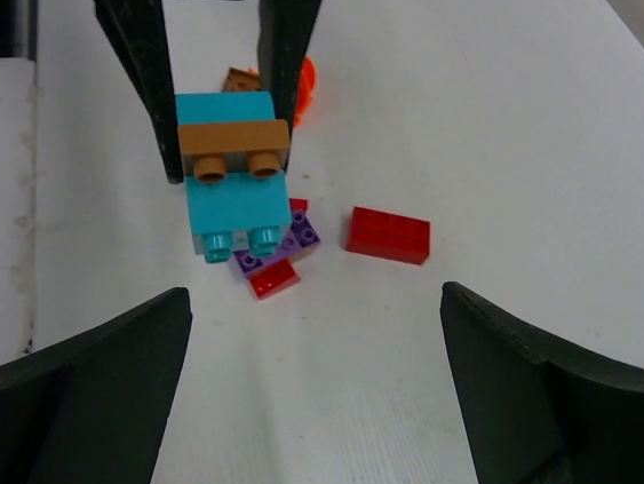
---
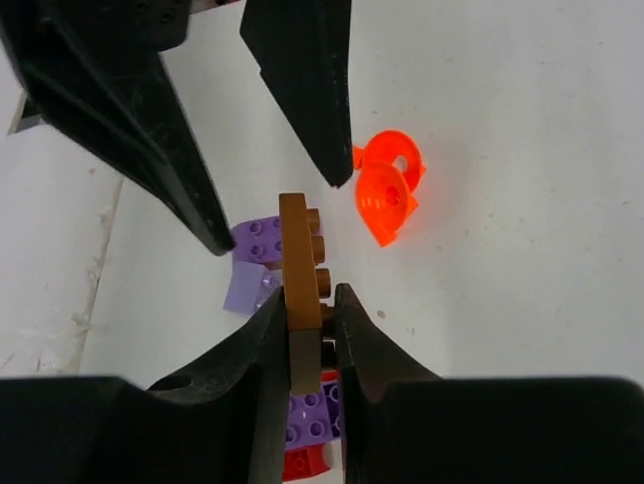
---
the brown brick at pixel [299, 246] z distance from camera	146 mm
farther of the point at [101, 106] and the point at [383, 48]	the point at [383, 48]
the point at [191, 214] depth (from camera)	144 mm
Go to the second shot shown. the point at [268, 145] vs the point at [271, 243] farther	the point at [268, 145]
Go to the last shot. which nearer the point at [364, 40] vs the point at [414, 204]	the point at [414, 204]
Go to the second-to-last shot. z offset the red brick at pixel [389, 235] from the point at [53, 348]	251 mm
